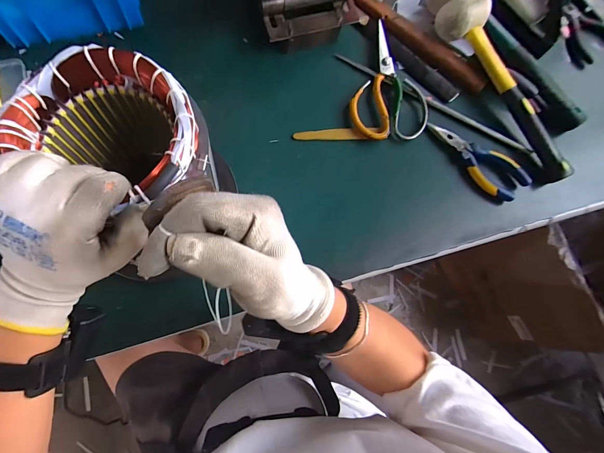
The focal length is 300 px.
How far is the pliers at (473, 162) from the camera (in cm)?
41.9
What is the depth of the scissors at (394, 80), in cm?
43.0
